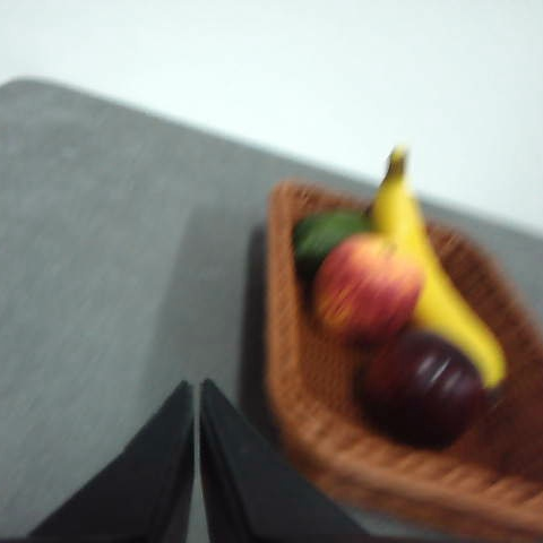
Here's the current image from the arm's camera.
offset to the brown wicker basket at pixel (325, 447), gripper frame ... Right by 0.053 metres / down by 0.075 metres / forward by 0.073 metres.
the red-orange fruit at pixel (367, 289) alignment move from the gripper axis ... Right by 0.108 metres / down by 0.055 metres.
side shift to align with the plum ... Right by 0.116 metres.
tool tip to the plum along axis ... 0.123 metres.
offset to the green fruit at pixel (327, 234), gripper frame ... Right by 0.100 metres / down by 0.042 metres / forward by 0.281 metres.
